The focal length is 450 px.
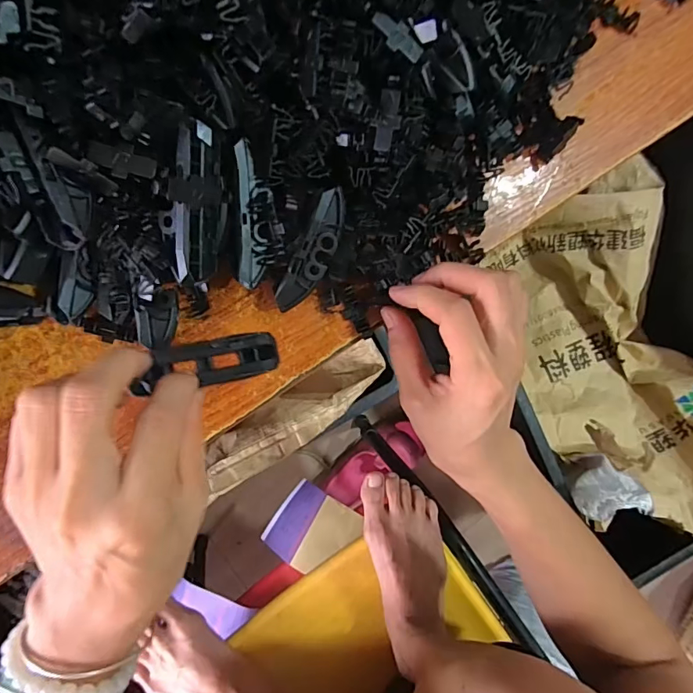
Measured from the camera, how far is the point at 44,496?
167 millimetres

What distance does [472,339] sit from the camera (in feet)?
0.73

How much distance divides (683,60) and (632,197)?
453 millimetres

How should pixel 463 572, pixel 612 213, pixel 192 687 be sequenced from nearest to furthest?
pixel 192 687 < pixel 463 572 < pixel 612 213

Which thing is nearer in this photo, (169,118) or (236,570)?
(169,118)

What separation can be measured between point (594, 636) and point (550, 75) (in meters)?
0.35

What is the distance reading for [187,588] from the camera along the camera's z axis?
1.840ft

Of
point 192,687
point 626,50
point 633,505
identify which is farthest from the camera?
point 633,505

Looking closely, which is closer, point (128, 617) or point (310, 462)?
point (128, 617)

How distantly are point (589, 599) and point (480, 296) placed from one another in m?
0.21

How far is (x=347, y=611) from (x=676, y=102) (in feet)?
1.70

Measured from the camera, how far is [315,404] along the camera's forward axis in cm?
50.5

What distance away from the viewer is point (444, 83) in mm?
241

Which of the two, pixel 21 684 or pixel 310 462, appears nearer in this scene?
pixel 21 684

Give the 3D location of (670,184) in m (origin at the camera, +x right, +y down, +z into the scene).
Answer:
(0.504, -0.252, 0.707)

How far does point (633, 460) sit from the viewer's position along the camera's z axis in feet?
1.99

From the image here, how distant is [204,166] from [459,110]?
0.15 m

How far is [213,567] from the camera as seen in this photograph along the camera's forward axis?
0.82 m

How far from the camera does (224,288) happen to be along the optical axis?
0.26 m

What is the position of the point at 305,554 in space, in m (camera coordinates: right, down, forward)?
(-0.051, 0.259, 0.566)

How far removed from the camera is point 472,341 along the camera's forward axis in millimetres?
222

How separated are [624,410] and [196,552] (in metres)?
0.79

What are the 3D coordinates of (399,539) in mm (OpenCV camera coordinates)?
(52, 190, 448)
